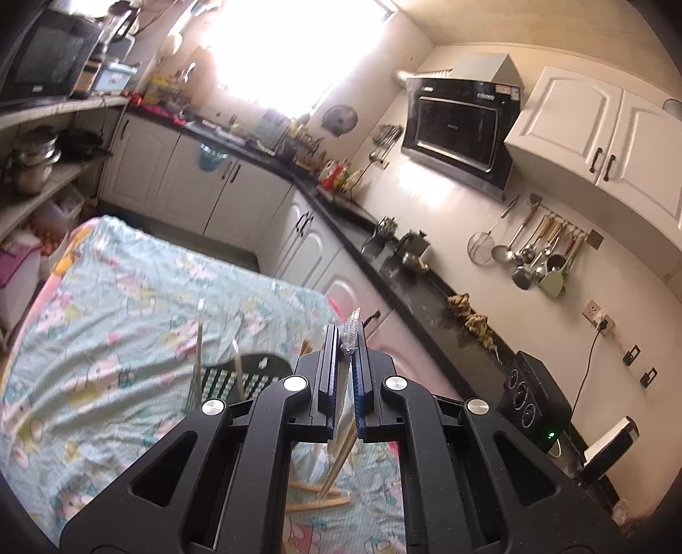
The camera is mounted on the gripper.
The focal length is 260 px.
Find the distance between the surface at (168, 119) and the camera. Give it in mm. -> The surface at (168, 119) is at a depth of 1091 millimetres.
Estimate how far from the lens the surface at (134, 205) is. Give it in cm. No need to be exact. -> The surface at (134, 205) has a depth from the camera of 127 centimetres.
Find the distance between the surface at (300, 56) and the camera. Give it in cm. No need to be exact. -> The surface at (300, 56) lies at roughly 163 centimetres from the camera.
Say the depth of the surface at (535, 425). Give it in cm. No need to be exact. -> The depth of the surface at (535, 425) is 12 centimetres.
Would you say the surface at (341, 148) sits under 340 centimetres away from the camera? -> yes
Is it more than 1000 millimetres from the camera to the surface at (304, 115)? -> yes
